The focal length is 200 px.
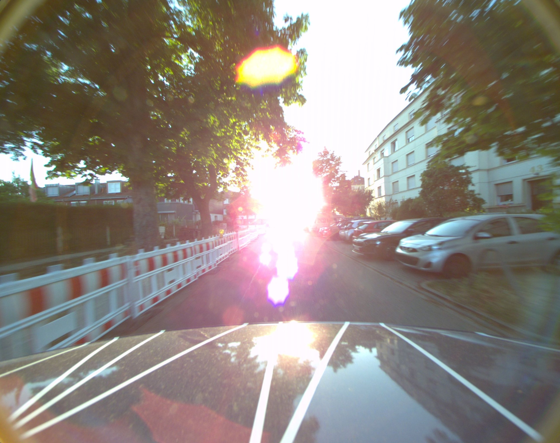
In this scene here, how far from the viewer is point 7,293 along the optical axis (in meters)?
4.17

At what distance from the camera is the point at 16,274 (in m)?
5.48

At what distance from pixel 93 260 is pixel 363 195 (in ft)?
101

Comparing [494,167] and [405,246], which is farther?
[494,167]

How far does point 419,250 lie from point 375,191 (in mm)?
32344

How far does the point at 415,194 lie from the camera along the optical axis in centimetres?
2452

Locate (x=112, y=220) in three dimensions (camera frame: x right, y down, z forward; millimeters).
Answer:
(-9551, -155, 11135)

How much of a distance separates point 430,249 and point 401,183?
87.5 feet

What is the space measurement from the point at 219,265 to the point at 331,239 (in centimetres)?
987

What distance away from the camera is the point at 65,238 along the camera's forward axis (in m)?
8.85

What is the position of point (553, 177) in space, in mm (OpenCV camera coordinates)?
(4618, -788, 3334)

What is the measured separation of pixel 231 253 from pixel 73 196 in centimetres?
3815

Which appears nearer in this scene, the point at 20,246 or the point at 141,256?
the point at 141,256

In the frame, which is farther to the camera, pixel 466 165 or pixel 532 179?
pixel 466 165

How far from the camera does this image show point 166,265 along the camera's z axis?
13.6 feet

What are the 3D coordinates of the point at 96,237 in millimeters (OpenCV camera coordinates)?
(-9684, 706, 10341)

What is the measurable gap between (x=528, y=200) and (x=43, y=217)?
2736 cm

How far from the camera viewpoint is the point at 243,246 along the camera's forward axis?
1175 cm

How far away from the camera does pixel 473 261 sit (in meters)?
4.59

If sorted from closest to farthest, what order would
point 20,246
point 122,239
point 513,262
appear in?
point 513,262
point 20,246
point 122,239

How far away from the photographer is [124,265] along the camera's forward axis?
6.12 m

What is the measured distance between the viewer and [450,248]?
469 centimetres

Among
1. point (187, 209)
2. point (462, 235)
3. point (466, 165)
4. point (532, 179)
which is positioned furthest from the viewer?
point (187, 209)
